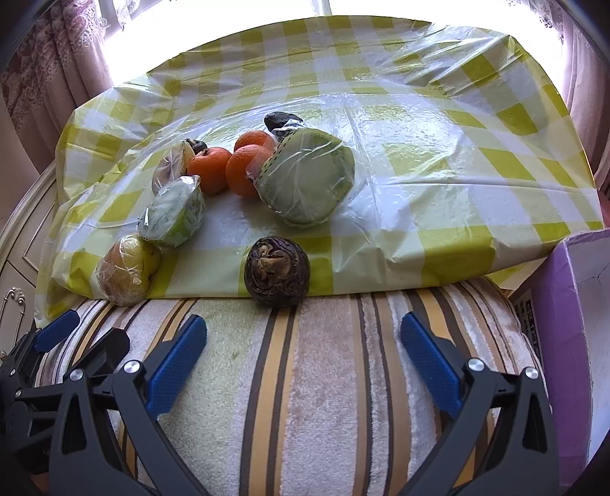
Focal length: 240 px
The spot at <428, 200> is how far from the camera? Answer: Somewhere near 15.0 cm.
Depth reading at the spot at <339, 198>? Answer: Roughly 13.0 cm.
the spot at <171, 417> further from lens than the spot at <290, 114> Answer: No
